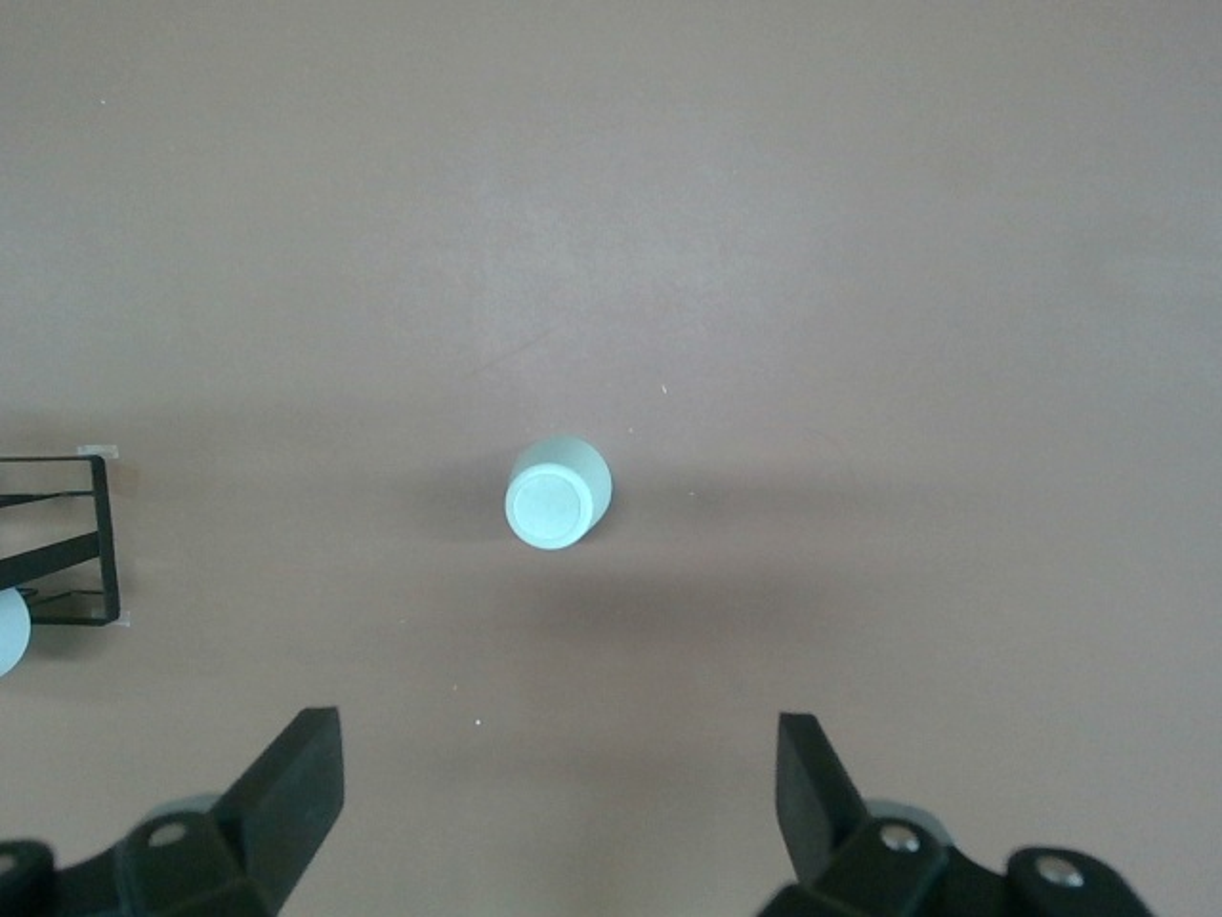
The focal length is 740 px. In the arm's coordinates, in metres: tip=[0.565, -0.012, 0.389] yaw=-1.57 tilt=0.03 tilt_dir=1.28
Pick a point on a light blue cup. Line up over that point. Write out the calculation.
Light blue cup: at (558, 497)
Going straight down, the gripper lands at: (612, 485)
Gap right in the image ≈ -0.032 m
Gap up in the image ≈ 0.004 m
Image right, in the arm's axes = (cos(yaw), sin(yaw)) = (cos(-1.57), sin(-1.57)) = (0.001, -1.000)
Image up, in the arm's axes = (-sin(yaw), cos(yaw)) = (1.000, 0.001)
Move = gap right × image right + gap up × image up = -0.032 × (0.001, -1.000) + 0.004 × (1.000, 0.001) = (0.004, 0.032) m
Target = tip + move = (0.565, -0.012) + (0.004, 0.032) = (0.569, 0.020) m
Distance to move = √(0.004² + 0.032²) = 0.032 m
Lined up to begin with (within 0.02 m)? 0.032 ≥ 0.02, so no
